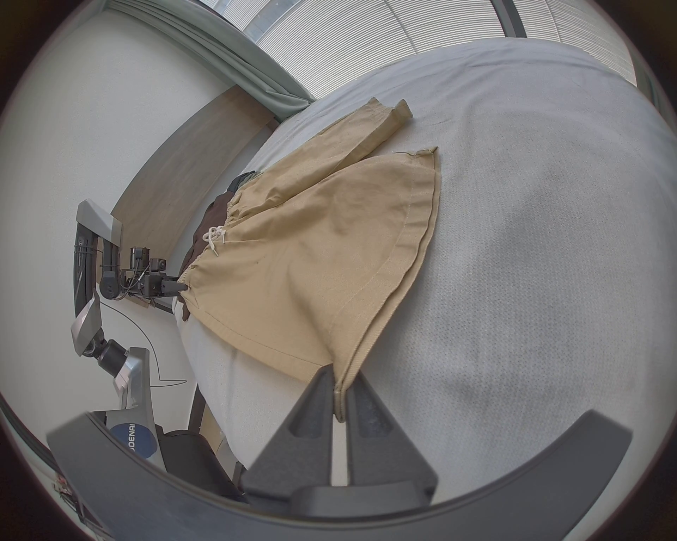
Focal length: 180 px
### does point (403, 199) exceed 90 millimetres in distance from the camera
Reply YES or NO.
YES

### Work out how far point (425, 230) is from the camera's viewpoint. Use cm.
Approximately 12.0 centimetres

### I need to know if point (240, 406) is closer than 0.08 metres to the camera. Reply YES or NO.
NO

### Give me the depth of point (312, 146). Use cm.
Approximately 32.4 centimetres

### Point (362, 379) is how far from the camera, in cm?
Approximately 7.4 centimetres

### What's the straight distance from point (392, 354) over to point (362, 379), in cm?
Approximately 4.2 centimetres

